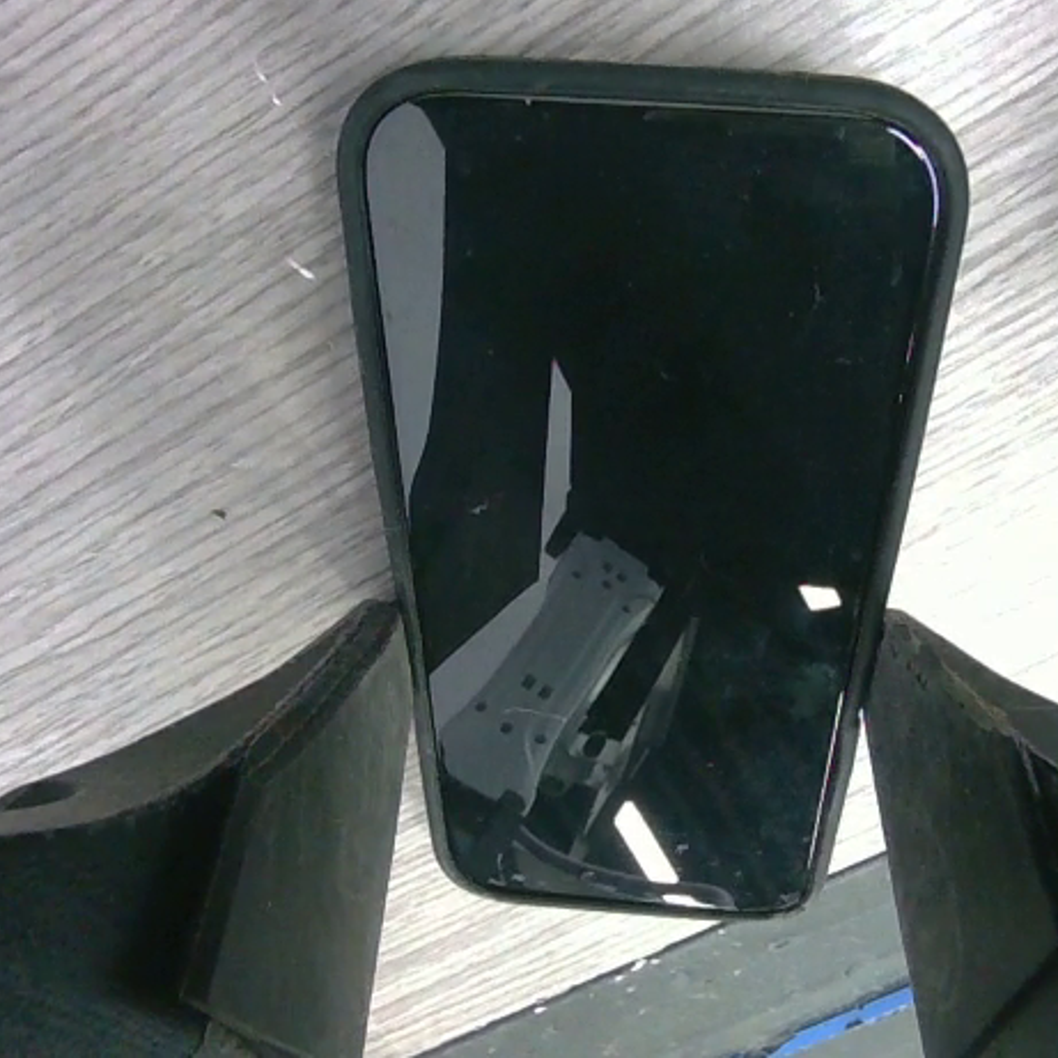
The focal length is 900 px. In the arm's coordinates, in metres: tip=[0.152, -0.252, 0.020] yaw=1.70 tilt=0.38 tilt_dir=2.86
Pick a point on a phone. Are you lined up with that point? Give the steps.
Phone: at (652, 290)
Where the gripper would land: (642, 622)
Gap right in the picture ≈ 0.001 m
Gap up in the picture ≈ 0.058 m
Picture right, in the arm's axes = (cos(yaw), sin(yaw)) = (cos(1.70), sin(1.70)) = (-0.129, 0.992)
Picture up, in the arm's axes = (-sin(yaw), cos(yaw)) = (-0.992, -0.129)
Move = gap right × picture right + gap up × picture up = 0.001 × (-0.129, 0.992) + 0.058 × (-0.992, -0.129) = (-0.058, -0.006) m
New position = tip + move = (0.152, -0.252) + (-0.058, -0.006) = (0.094, -0.258) m
Length of the move = √((-0.058)² + (-0.006)²) = 0.058 m
Lined up (within 0.02 m)? 0.058 ≥ 0.02, so no
